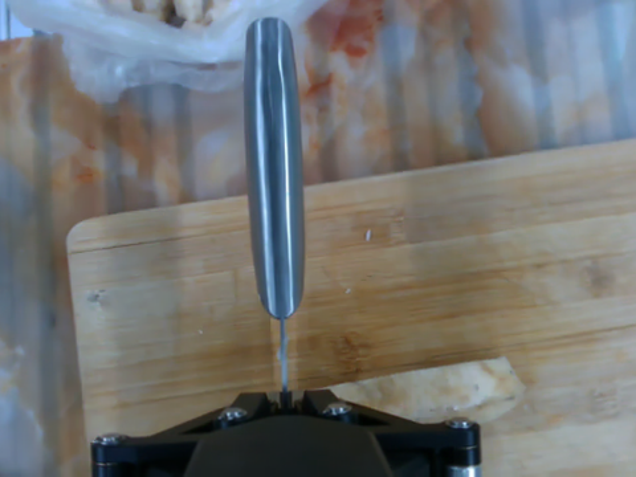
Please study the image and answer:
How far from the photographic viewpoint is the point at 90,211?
0.331m

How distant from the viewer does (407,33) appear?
1.135 feet

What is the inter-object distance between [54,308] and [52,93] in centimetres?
12.3

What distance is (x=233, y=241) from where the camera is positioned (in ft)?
1.026

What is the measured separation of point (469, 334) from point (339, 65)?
0.540ft

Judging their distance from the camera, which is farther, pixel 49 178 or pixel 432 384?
pixel 49 178

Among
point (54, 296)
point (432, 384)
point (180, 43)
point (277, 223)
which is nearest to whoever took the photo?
point (277, 223)

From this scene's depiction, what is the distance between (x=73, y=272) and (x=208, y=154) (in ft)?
0.318

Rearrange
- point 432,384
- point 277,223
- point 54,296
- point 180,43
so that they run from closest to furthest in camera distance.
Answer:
point 277,223, point 432,384, point 180,43, point 54,296

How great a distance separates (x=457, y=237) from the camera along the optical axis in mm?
314

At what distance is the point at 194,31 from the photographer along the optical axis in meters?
0.313

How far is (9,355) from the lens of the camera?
1.052 ft

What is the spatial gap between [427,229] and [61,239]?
0.658ft

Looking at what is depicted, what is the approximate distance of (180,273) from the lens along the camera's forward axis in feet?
1.018

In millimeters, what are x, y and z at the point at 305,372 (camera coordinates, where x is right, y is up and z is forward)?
(-6, -68, 304)

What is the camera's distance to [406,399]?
27.2 centimetres

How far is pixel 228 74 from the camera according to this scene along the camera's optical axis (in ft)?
1.086

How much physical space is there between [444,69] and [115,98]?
185 millimetres

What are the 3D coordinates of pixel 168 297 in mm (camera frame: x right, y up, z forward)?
(-78, -31, 309)

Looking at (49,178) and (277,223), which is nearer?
(277,223)

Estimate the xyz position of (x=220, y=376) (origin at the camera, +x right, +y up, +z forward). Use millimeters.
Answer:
(-50, -71, 303)

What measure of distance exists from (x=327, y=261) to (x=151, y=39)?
144mm

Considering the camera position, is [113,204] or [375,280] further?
[113,204]
